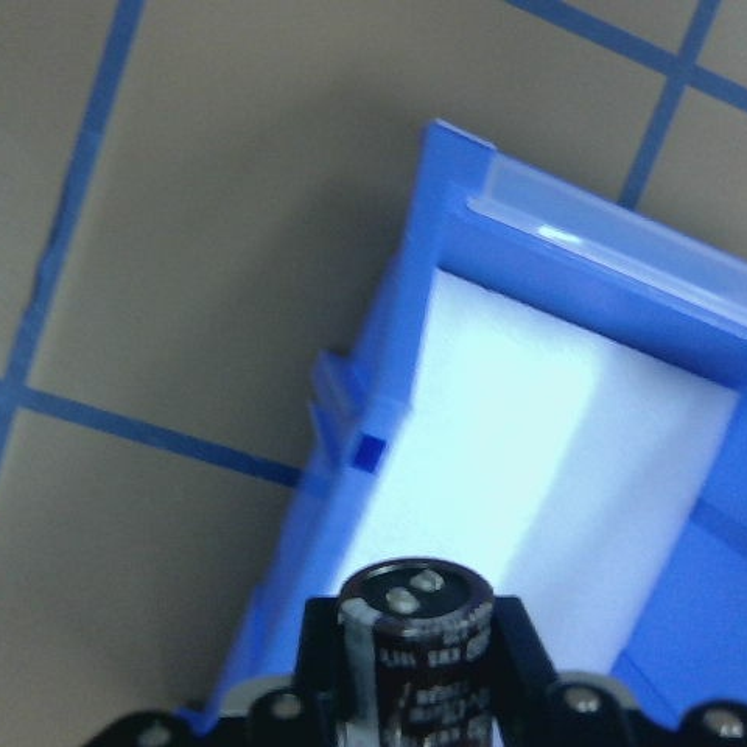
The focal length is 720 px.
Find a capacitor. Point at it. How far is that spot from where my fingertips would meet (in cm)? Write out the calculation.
Where the fingertips would meet: pixel (412, 639), depth ≈ 16.0 cm
Capacitor: pixel (414, 615), depth ≈ 12.5 cm
Ahead = object depth - fingertip depth = 12.5 - 16.0 = -3.5 cm
Right of the fingertips ≈ -0.2 cm
Down from the fingertips ≈ -1.7 cm
Total distance = √(ahead² + right² + down²) = √((-3.5)² + (-0.2)² + (-1.7)²) = 3.9 cm
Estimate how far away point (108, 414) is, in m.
0.33
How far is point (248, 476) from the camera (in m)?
0.34
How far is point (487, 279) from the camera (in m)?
0.33
